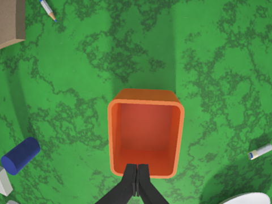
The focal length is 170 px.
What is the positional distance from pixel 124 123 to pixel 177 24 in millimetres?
164

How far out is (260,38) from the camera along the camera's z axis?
8.16 inches

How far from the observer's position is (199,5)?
207 millimetres

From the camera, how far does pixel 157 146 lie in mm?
263

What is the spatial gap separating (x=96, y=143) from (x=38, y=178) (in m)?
0.189

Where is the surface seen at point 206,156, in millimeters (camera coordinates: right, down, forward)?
(119, 94, 265)

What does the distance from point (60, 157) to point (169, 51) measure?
26.4 centimetres

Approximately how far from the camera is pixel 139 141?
263mm

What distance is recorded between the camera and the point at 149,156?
24.9 cm

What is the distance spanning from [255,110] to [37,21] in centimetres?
39.2

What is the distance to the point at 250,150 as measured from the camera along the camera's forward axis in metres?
0.256

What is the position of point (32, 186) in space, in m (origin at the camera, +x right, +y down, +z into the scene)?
(-0.250, 0.199, 0.323)

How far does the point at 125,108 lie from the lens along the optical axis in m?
0.251

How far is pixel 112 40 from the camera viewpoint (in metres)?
0.231

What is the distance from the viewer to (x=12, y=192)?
0.346 meters

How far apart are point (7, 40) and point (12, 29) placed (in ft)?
0.064

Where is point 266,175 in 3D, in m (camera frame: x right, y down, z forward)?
(0.280, 0.161, 0.268)
